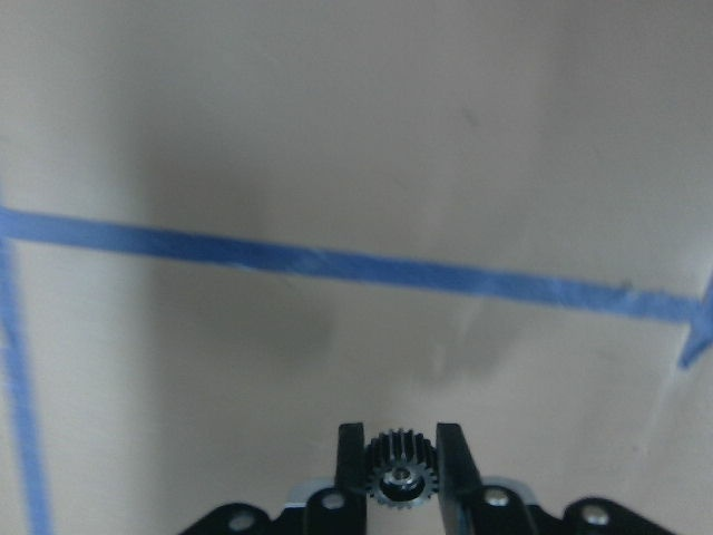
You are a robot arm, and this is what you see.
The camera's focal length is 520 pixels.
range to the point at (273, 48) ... 15 cm.
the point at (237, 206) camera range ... 17 cm.
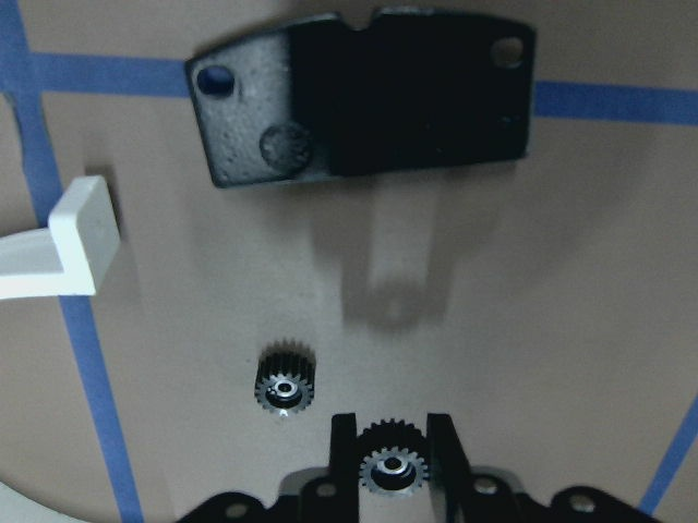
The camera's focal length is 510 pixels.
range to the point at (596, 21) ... 13 cm.
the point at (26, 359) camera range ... 18 cm.
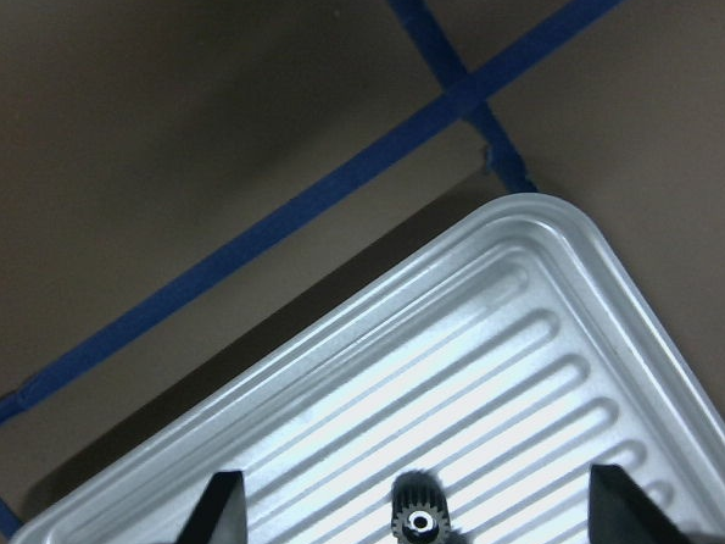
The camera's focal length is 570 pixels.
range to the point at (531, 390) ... 21 cm.
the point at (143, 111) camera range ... 20 cm.
